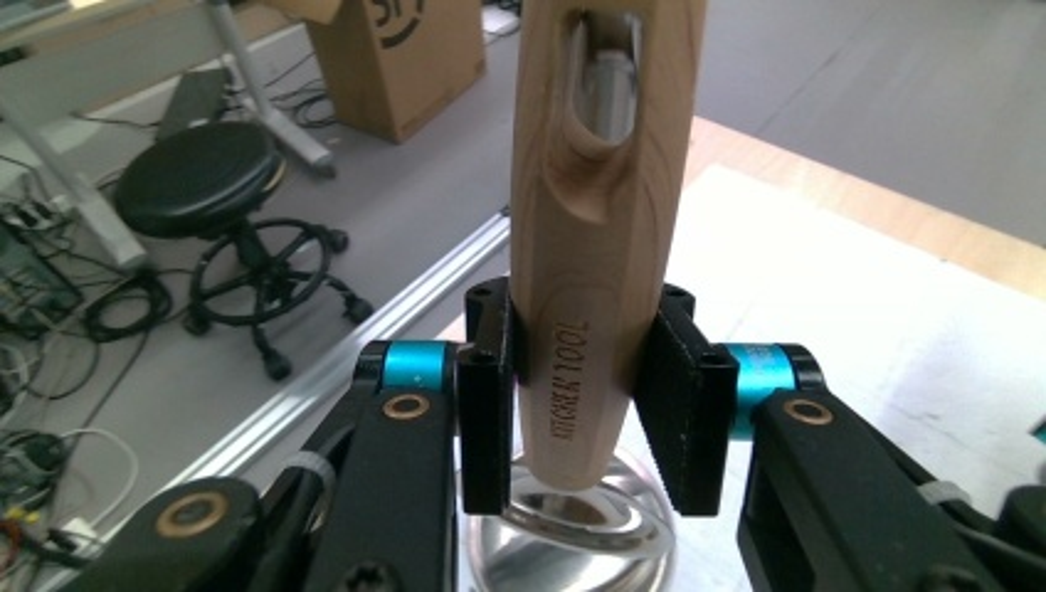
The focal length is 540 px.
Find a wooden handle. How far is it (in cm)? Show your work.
Pixel: (568, 245)
Endpoints: (512, 235), (667, 248)
Size in the image = sqrt((667 - 512)^2 + (248 - 235)^2) = 156 px
Real size ≈ 2.4 cm
Depth = focal length * real size / size in the image = 540 * 2.4 / 156 = 8.3 cm
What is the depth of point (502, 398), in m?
0.080
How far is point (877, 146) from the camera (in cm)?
162.1
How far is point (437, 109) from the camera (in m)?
1.807
